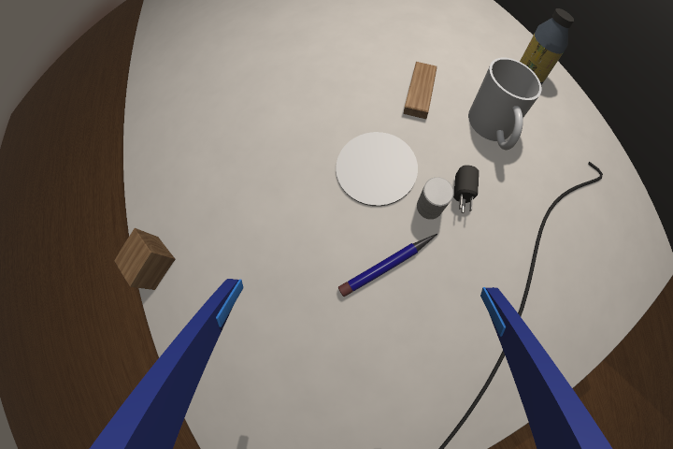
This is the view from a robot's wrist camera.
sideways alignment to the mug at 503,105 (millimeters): right: 158
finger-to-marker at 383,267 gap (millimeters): 190
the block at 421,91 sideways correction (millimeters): right: 74
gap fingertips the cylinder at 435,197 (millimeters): 189
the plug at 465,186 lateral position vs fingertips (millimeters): right: 110
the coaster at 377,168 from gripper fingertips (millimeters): 247
